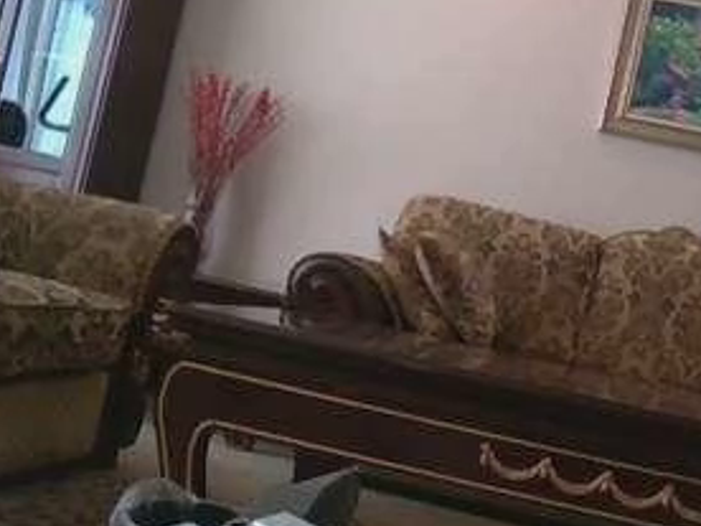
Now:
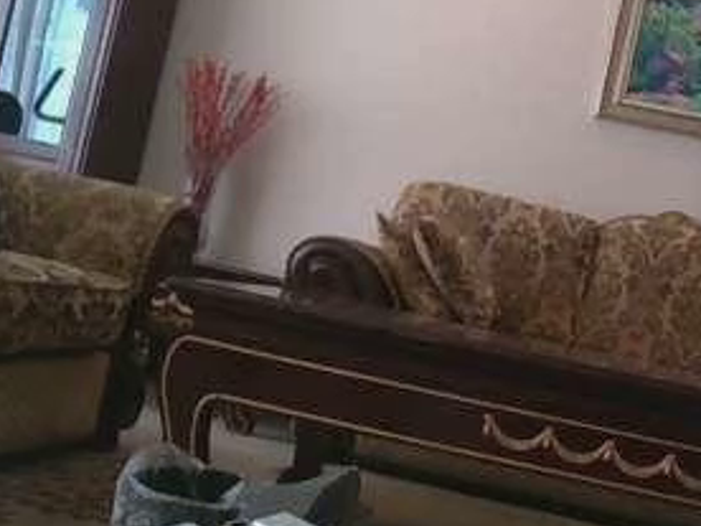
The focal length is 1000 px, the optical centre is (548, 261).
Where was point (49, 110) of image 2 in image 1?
[54, 119]
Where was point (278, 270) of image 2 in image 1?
[279, 286]
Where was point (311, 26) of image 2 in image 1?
[314, 39]
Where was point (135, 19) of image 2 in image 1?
[139, 31]
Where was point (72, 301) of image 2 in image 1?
[70, 322]
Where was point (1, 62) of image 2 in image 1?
[5, 73]
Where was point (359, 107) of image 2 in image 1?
[362, 120]
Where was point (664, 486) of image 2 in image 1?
[662, 518]
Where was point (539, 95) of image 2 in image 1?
[542, 109]
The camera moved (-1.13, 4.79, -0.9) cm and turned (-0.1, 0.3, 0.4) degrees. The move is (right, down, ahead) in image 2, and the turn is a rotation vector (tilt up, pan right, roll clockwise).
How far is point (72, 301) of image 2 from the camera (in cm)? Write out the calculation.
In image 1: (70, 322)
Lens distortion: small
Corrected for the turn = (70, 322) rotated by (0.1, -0.3, -0.4) degrees = (64, 324)
Parallax in y = 324 - 301 = 23 px
Pixels from centre = 324 - 261 = 63 px
Depth = (focal length * move down - pixels from centre * move ahead) / parallax = (1000 * 4.79 - 63 * (-0.9)) / 23 = (4790 - (-56.7)) / 23 = 4846.7 / 23 = 210.7 cm
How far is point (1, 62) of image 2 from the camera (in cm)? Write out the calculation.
In image 1: (5, 73)
Lens distortion: small
Corrected for the turn = (5, 73) rotated by (0.1, -0.3, -0.4) degrees = (-3, 74)
Parallax in y = 74 - 62 = 12 px
Pixels from centre = 74 - 261 = -187 px
Depth = (focal length * move down - pixels from centre * move ahead) / parallax = (1000 * 4.79 - (-187) * (-0.9)) / 12 = (4790 - 168.3) / 12 = 4621.7 / 12 = 385.1 cm
